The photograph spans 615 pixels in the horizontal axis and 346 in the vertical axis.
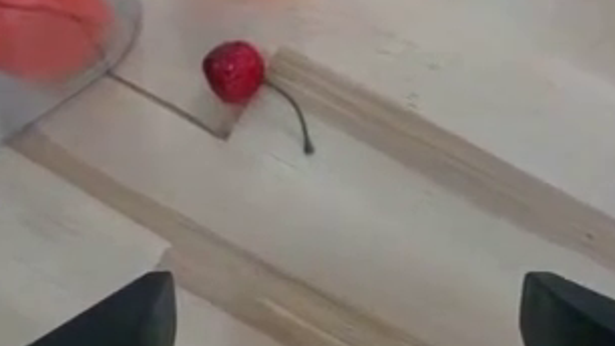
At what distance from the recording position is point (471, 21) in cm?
25.2

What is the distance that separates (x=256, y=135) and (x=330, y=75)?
3.7 centimetres

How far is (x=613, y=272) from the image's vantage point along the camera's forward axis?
23.5 cm

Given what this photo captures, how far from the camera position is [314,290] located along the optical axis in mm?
243

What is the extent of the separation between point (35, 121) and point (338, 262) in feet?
0.43

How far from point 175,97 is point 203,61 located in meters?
0.02

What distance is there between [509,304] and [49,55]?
18.9cm

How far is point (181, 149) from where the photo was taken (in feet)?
0.83

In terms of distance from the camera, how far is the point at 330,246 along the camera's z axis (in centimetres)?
24.5

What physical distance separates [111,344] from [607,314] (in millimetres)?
65

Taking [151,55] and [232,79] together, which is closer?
[232,79]

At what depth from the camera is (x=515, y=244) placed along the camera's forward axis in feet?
0.78

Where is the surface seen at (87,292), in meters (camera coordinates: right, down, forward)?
(-0.084, 0.046, 0.250)

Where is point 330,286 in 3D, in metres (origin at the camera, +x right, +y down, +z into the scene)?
(0.009, 0.042, 0.242)

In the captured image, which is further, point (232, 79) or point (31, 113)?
point (31, 113)

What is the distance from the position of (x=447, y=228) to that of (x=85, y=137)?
14.4 centimetres

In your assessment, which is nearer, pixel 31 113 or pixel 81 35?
pixel 81 35

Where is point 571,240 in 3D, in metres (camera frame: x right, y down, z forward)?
(0.096, 0.025, 0.237)

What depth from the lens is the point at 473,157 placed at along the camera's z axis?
9.63 inches

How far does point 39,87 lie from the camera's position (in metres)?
0.26

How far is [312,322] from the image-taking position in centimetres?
24.1
